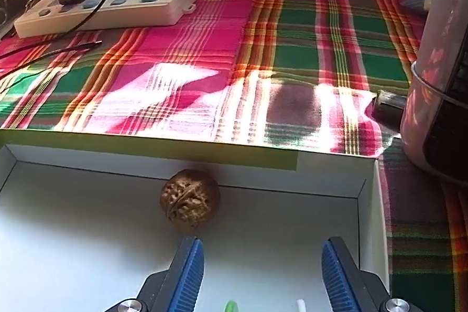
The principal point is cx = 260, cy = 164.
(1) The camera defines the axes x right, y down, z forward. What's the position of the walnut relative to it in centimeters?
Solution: -3.2, 1.5, 14.6
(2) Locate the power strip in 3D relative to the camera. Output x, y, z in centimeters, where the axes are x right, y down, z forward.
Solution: -9.7, -16.0, 28.1
